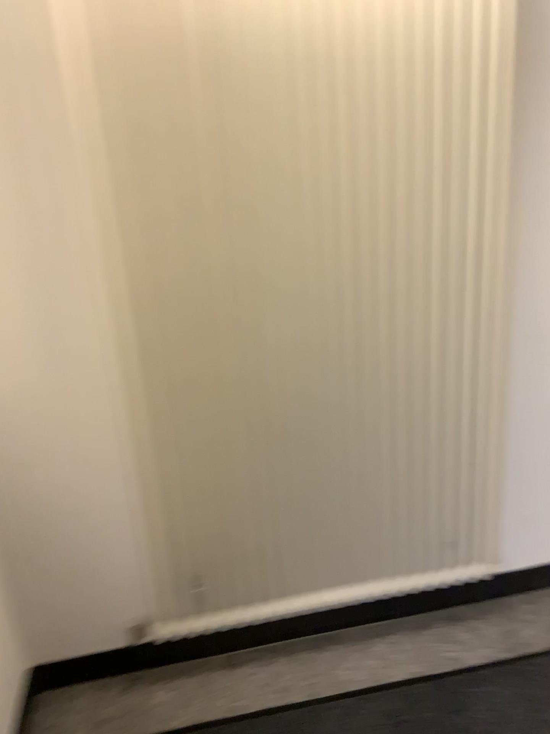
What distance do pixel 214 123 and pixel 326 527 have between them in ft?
3.61

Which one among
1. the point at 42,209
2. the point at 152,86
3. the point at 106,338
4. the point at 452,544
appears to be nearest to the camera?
the point at 152,86

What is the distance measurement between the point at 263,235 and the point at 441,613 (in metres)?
1.32

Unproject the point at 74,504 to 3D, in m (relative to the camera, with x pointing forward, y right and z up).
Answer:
(1.65, -0.54, -0.40)

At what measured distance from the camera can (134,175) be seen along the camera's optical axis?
1409mm

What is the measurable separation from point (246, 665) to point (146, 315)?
42.5 inches

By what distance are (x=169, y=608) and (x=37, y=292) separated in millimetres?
958

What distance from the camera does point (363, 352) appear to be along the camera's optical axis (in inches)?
63.0

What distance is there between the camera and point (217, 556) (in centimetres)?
171

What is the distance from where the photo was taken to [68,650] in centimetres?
177

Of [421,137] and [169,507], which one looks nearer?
[421,137]

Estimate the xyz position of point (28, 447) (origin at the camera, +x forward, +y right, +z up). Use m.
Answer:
(1.58, -0.64, -0.23)

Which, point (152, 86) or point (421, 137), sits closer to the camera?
point (152, 86)

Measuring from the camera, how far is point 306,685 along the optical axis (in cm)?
170

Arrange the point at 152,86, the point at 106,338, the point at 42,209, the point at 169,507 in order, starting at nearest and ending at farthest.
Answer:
1. the point at 152,86
2. the point at 42,209
3. the point at 106,338
4. the point at 169,507

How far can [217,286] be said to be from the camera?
1.52m

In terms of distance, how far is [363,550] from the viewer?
176cm

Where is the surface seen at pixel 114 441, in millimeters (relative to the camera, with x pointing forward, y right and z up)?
(1623, -427, -221)

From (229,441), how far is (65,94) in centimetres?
92

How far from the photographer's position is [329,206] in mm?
1472

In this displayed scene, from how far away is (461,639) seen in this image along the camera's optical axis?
1816mm

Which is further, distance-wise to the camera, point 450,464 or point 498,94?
point 450,464

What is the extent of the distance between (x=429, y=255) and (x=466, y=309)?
0.19 metres
